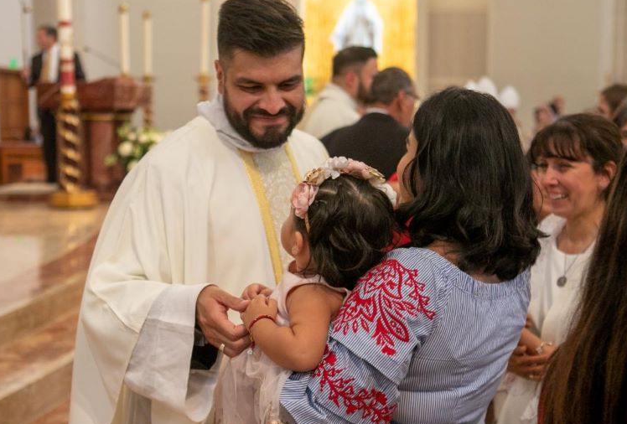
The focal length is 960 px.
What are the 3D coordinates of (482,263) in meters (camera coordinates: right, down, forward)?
(0.34, 0.10, 1.93)

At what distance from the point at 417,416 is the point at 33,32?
16691 millimetres

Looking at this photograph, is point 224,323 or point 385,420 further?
point 224,323

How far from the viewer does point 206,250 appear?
2.73 meters

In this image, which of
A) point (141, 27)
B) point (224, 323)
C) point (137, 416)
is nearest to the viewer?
point (224, 323)

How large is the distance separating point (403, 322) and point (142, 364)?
922mm

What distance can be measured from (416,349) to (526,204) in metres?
0.39

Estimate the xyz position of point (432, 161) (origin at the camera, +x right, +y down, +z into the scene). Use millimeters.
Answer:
(239, -102, 1931)

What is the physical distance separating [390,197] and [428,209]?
17 centimetres

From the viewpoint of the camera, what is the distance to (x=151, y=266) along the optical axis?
2.62 meters

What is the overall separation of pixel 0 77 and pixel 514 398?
1416cm

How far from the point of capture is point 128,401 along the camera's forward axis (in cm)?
273

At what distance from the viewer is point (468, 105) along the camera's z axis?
6.40ft

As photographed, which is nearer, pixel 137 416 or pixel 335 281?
pixel 335 281

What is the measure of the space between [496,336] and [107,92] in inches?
339

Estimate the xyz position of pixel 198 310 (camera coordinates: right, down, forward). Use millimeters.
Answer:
(-290, 248, 2410)

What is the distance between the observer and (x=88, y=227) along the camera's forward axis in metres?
8.09

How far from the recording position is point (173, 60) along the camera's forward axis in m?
15.2

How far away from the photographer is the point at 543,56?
48.6 feet

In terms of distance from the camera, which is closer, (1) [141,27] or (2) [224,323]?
(2) [224,323]

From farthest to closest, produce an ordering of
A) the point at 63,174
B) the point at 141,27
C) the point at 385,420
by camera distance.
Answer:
the point at 141,27
the point at 63,174
the point at 385,420

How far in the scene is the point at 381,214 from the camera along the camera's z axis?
1993 mm

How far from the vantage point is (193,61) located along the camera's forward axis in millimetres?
15183
